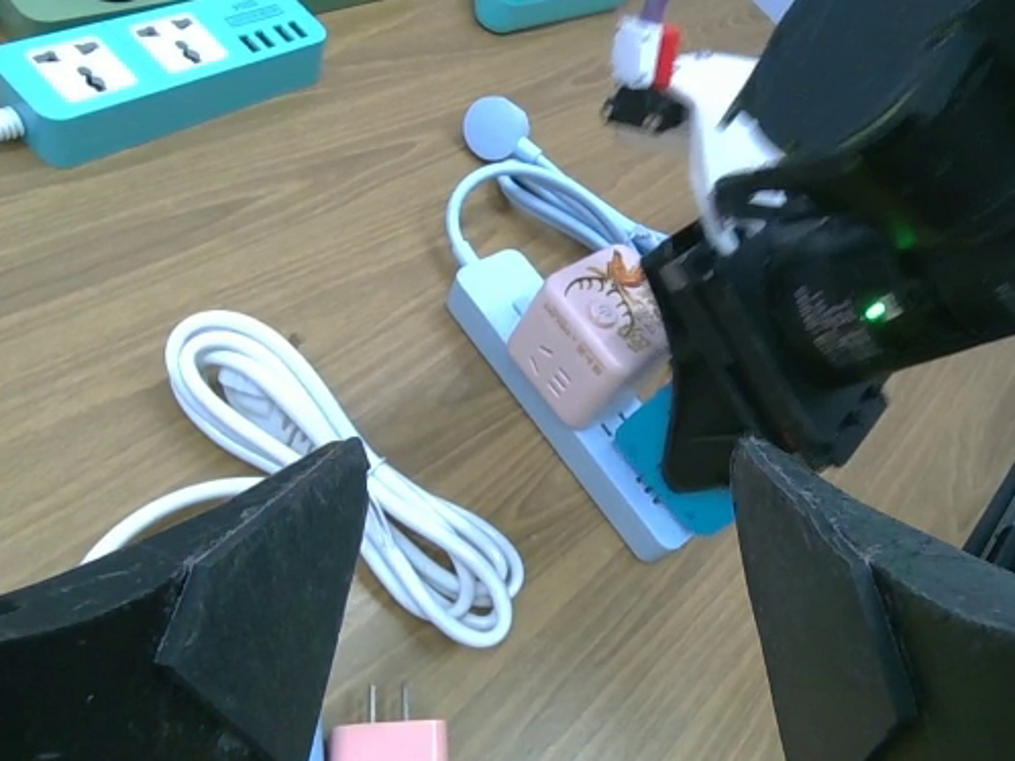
camera-to-pale blue power strip near [115, 84] distance (inches) = 14.5
the pale blue power strip near [115, 84] est. width (inches) = 2.4
the pale blue power strip near [115, 84] span (inches) = 6.1
